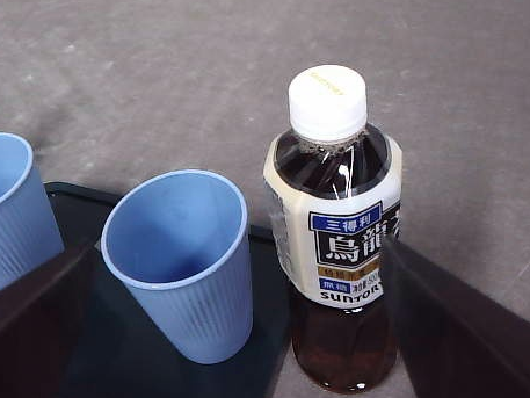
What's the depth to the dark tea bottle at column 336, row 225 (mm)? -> 214 millimetres
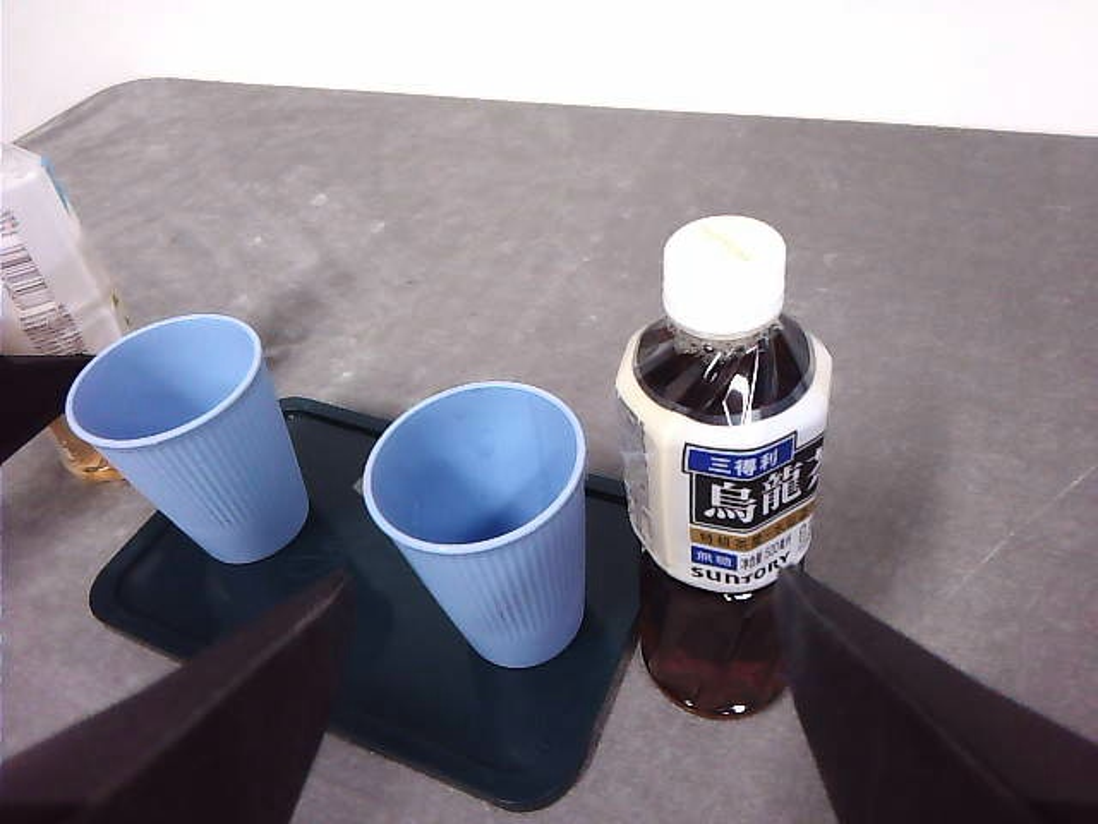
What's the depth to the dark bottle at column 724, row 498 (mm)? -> 215 millimetres
